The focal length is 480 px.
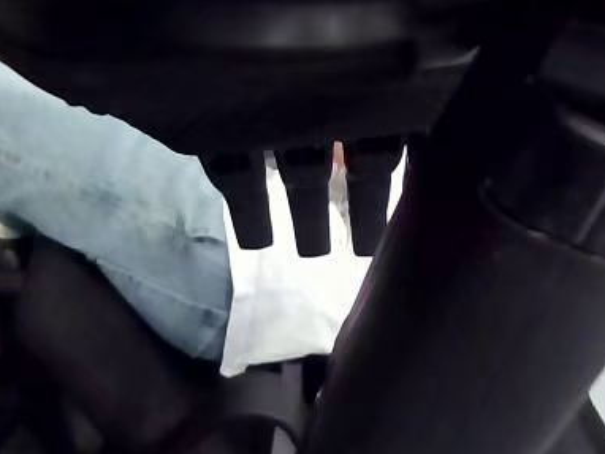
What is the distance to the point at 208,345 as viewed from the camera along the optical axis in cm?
52.1

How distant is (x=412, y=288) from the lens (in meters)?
0.051

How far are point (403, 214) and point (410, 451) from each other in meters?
0.029

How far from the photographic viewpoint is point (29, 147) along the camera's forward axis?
487 millimetres

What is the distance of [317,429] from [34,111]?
50.1cm

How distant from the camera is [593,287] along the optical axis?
42 mm

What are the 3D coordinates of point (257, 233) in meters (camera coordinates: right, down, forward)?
(-0.015, 0.003, 0.163)

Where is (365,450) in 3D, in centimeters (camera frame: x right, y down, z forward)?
(0.8, 2.9, 5.9)

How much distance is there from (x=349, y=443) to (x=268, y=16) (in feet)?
0.167

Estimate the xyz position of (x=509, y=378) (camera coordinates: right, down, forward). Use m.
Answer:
(0.022, 0.016, 0.048)

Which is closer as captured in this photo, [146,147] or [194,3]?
[194,3]

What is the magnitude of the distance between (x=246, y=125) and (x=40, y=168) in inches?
18.65

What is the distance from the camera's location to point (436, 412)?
0.052 metres

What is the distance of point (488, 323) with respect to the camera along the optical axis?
0.153ft

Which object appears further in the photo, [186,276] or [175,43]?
[186,276]

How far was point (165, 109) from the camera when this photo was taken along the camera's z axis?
2.81 inches

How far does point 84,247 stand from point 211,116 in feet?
1.548

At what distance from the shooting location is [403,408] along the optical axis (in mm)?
54

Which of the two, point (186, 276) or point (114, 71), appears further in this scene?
point (186, 276)

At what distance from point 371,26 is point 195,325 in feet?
1.615

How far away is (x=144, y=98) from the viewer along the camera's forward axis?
0.068m
